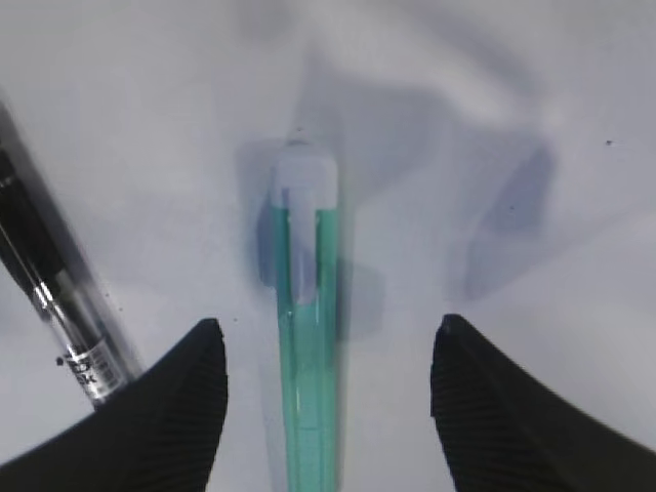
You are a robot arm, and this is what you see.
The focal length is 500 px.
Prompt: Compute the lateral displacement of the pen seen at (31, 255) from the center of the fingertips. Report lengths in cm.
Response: Looks like 7.3cm left.

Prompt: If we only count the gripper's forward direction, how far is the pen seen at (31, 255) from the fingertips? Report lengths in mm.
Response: That'd be 15mm.

